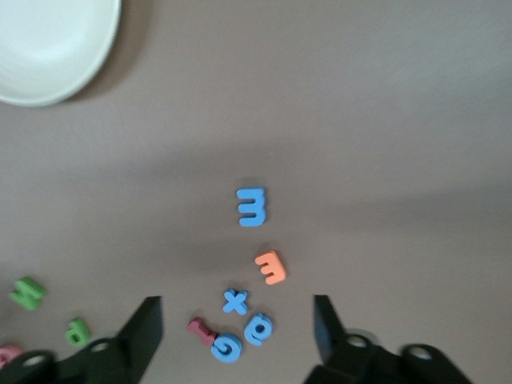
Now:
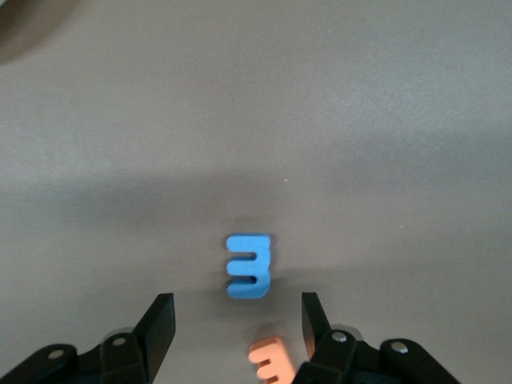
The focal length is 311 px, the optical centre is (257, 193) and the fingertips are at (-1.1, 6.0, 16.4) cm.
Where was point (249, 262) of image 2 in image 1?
[251, 204]
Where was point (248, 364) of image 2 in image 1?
[255, 267]
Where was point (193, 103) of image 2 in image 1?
[225, 97]
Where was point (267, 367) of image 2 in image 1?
[266, 267]
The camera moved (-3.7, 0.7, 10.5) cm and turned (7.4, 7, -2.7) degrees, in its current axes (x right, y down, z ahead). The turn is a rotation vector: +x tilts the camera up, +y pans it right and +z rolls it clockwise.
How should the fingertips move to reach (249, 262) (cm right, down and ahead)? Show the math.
Same point in image 1: (251, 204)
Lens distortion: small
Without the rotation = (251, 204) rotated by (-7.4, -7, 2.7) degrees = (211, 244)
Parallax in x = 211 - 249 = -38 px
Pixels from centre = 211 - 257 = -46 px
Depth = (focal length · move right - pixels from centre · move ahead) / parallax = (311 · (-3.7) - (-46) · 10.5) / (-38) = (-1150.7 - (-483)) / (-38) = -667.7 / (-38) = 17.6 cm
Right of the camera = (x - centre x) · depth / focal length = (249 - 257) · 17.6 / 311 = -0.5 cm
Down from the camera = (y - centre y) · depth / focal length = (262 - 193) · 17.6 / 311 = 3.9 cm
Offset = (right, down, depth) - fingertips = (-0.5, 3.9, 17.6) - (-1.1, 6.0, 16.4) = (0.6, -2.1, 1.2) cm
If I closed now, would that point be between the fingertips? no
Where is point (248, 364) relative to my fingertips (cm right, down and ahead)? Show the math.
Same point in image 1: (255, 267)
Lens distortion: small
Without the rotation = (255, 267) rotated by (-7.4, -7, 2.7) degrees = (211, 311)
Parallax in y = 311 - 364 = -53 px
Pixels from centre = 311 - 193 = 118 px
Depth = (focal length · move down - pixels from centre · move ahead) / parallax = (311 · 0.7 - 118 · 10.5) / (-53) = (217.7 - 1239) / (-53) = -1021.3 / (-53) = 19.3 cm
Right of the camera ≈ -0.6 cm
Down from the camera ≈ 10.8 cm
Offset = (right, down, depth) - fingertips = (-0.6, 10.8, 19.3) - (-1.1, 6.0, 16.4) = (0.5, 4.8, 2.9) cm
If I closed now, would that point be between the fingertips? no
